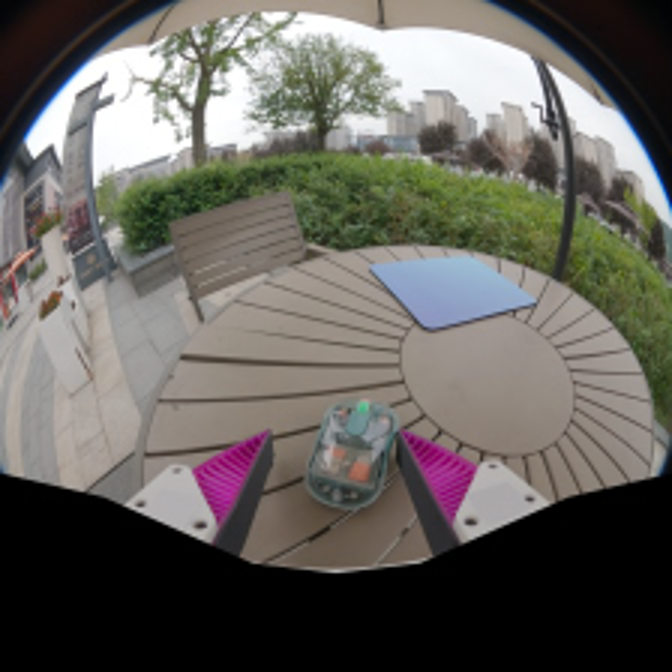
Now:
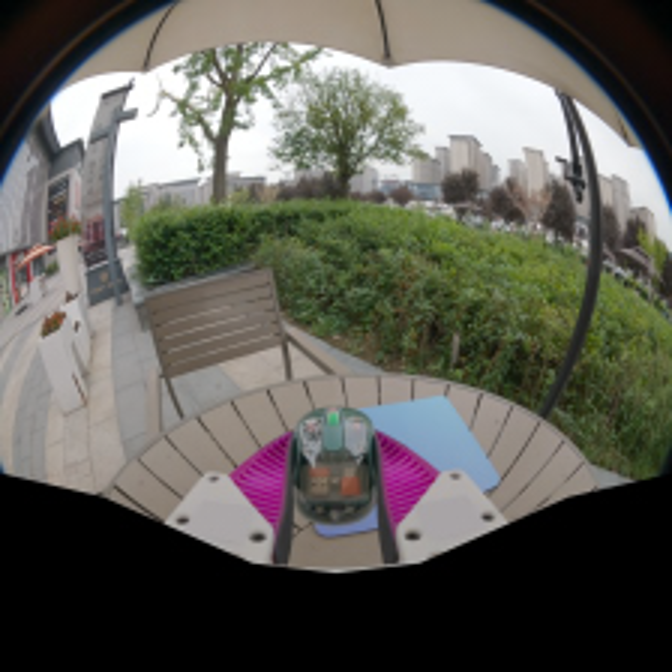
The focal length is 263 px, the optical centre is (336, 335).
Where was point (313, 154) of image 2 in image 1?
[289, 112]
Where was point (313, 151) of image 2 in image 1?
[289, 110]
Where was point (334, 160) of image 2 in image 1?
[310, 117]
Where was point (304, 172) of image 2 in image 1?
[277, 133]
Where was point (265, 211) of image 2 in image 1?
[250, 167]
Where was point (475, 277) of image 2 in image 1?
[465, 207]
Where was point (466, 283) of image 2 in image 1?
[457, 212]
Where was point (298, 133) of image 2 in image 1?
[274, 95]
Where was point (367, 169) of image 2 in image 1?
[343, 124]
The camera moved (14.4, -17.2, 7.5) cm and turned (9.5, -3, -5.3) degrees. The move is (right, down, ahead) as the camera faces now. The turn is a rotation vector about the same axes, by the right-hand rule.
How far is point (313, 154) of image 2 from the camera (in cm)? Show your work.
In image 1: (289, 112)
Lens distortion: too large to triangulate
Depth by eye ~ 473.7 cm
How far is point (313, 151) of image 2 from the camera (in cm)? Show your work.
In image 1: (289, 110)
Lens distortion: too large to triangulate
Depth by eye ~ 469.7 cm
